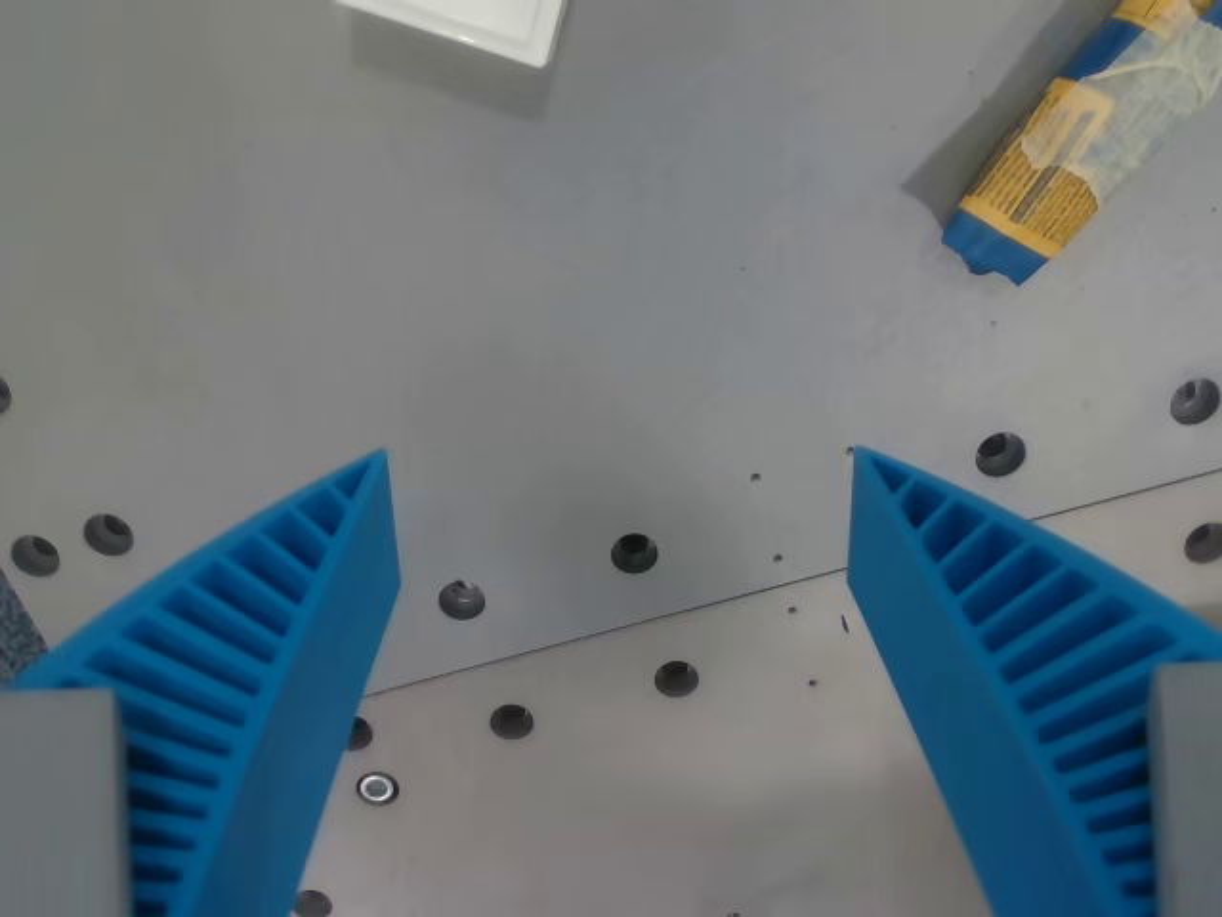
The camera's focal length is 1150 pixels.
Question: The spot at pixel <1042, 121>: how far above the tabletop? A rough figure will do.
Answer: It's 0.02 m up.

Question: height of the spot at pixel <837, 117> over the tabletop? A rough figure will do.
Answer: Its height is 0.00 m.

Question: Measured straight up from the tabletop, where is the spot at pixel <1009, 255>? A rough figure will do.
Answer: Its height is 0.03 m.

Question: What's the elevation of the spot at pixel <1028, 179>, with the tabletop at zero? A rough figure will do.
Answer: Its height is 0.03 m.

